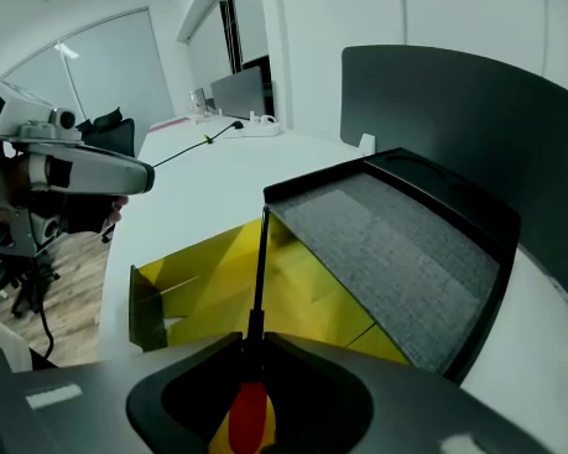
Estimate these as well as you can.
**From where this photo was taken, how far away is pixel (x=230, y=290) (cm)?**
18.0

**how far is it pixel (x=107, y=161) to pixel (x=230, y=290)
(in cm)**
16.1

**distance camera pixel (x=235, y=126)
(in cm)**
62.9

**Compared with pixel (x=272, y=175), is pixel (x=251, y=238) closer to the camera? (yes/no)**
Yes.

